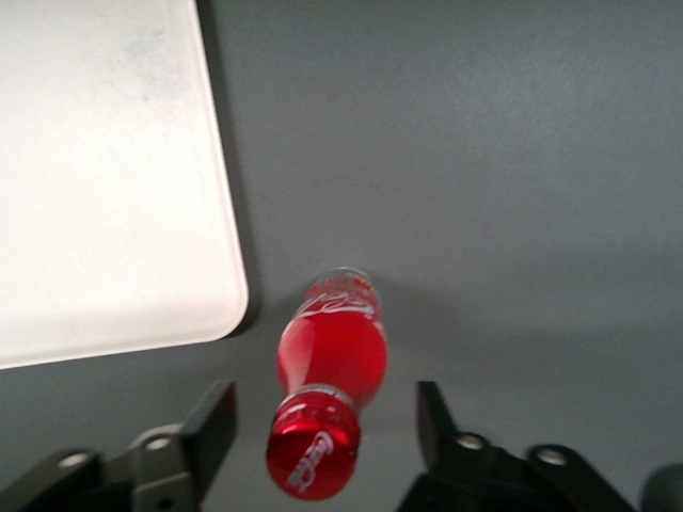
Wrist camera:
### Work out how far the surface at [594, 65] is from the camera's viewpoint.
It's roughly 27.2 cm from the lens.

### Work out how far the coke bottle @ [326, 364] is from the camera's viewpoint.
It's roughly 15.5 cm from the lens.

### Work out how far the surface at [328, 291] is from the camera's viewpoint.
It's roughly 23.2 cm from the lens.

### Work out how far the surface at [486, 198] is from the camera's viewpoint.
It's roughly 28.5 cm from the lens.

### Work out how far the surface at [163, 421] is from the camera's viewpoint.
It's roughly 31.0 cm from the lens.

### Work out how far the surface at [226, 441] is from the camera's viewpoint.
It's roughly 13.6 cm from the lens.

